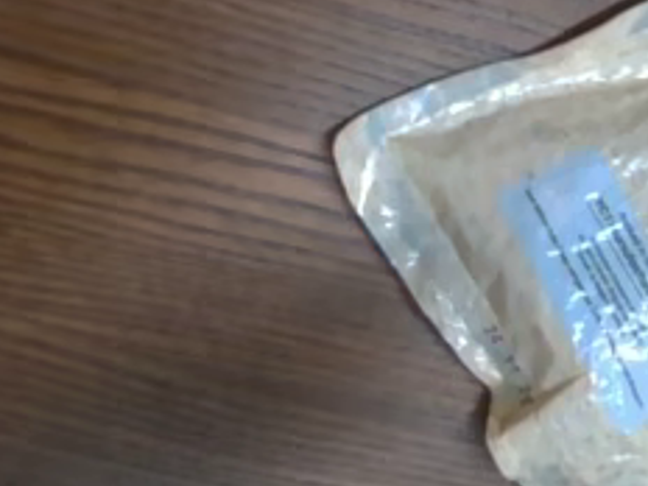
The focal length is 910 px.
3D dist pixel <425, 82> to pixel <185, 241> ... 8.4 centimeters
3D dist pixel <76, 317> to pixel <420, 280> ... 9.7 centimeters
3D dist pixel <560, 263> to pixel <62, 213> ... 13.9 centimeters
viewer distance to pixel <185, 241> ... 27.0 centimeters
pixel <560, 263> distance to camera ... 24.8 centimeters
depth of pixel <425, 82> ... 26.9 centimeters
